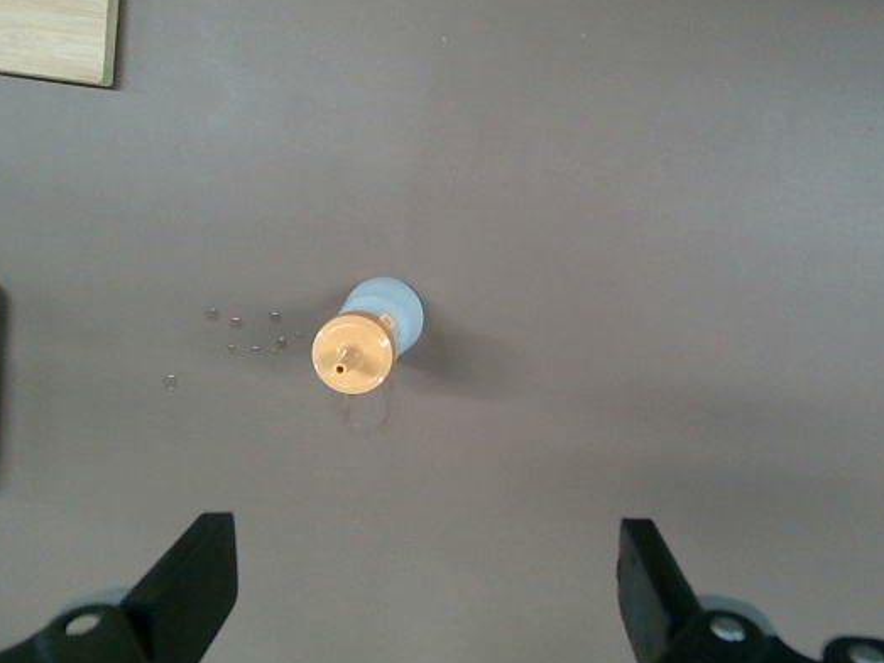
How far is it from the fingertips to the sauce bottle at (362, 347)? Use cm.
~27.1 centimetres
